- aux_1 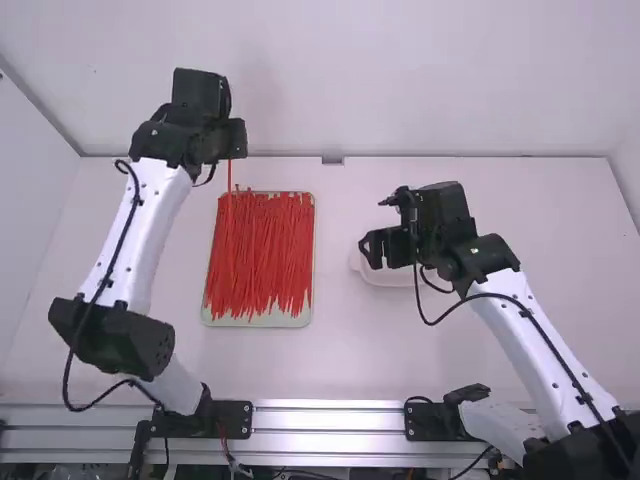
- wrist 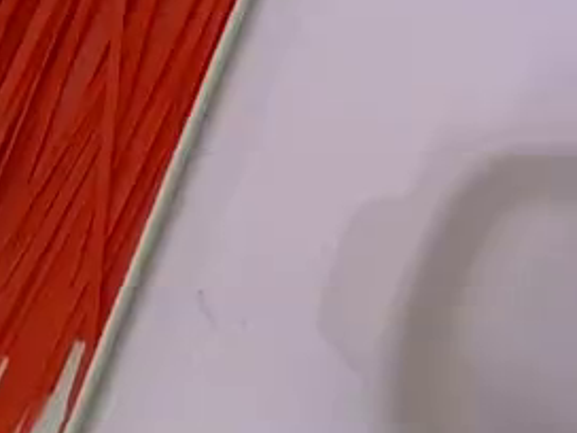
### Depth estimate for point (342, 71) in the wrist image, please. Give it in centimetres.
35.6 centimeters.

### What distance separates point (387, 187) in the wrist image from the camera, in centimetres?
33.9 centimeters.

